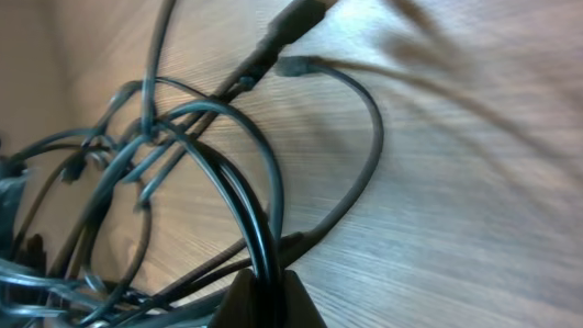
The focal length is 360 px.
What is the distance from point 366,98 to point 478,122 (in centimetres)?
5.7

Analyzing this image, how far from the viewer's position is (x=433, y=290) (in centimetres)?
19.7

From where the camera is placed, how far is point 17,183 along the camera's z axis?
154mm

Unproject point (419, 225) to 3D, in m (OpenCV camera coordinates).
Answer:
(0.067, 0.032, 0.191)

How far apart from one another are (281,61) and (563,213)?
0.164 m

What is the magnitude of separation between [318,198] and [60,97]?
663 millimetres

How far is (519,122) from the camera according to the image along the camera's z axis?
145 mm

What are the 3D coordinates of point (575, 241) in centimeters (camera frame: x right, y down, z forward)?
(11.0, 3.0, 14.4)

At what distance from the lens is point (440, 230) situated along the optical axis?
183mm

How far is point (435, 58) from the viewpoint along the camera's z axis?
6.34 inches

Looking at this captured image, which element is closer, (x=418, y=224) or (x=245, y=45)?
(x=418, y=224)

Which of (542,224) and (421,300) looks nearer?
(542,224)

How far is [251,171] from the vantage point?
0.941ft

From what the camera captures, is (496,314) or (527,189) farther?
(496,314)

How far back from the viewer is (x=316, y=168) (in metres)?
0.234

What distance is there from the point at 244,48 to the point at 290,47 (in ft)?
0.155

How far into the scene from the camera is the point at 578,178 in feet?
0.450

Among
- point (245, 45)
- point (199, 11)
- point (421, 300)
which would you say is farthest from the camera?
point (199, 11)

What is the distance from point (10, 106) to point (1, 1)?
19.0cm

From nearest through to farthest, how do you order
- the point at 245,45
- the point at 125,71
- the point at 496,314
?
the point at 496,314, the point at 245,45, the point at 125,71

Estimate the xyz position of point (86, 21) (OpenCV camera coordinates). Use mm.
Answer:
(-294, -205, 485)

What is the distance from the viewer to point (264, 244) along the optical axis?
0.090 m

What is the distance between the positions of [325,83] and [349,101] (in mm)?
19
